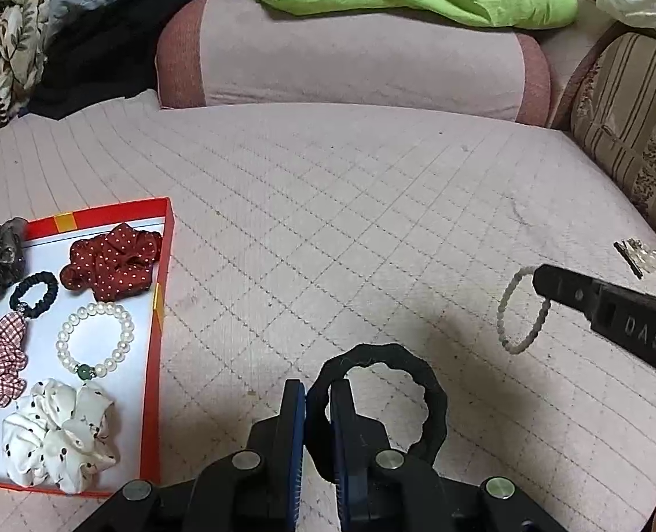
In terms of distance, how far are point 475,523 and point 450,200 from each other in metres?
0.379

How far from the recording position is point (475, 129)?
1.828 feet

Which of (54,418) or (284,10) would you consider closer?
(54,418)

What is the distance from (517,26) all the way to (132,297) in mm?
846

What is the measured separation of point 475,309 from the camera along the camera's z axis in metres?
0.290

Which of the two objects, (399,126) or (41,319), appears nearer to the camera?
(41,319)

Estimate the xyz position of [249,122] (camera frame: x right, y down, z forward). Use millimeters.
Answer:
(-117, -220, 501)

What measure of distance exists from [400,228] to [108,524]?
342 millimetres

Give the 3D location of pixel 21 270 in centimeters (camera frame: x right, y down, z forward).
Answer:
(-29.8, -0.4, 25.2)

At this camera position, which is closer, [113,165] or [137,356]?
[137,356]

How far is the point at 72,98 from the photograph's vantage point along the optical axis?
20.43 inches

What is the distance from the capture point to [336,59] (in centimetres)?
55.3

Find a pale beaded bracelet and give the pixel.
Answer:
(520, 316)

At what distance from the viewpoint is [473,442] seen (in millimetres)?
207

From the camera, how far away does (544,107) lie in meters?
0.629

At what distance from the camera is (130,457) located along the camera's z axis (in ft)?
0.576

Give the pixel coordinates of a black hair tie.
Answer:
(378, 403)

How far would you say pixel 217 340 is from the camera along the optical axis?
249mm

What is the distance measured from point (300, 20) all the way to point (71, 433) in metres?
0.649

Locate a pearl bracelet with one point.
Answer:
(95,339)

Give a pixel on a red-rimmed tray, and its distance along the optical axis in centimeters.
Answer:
[155, 316], 22.7 centimeters
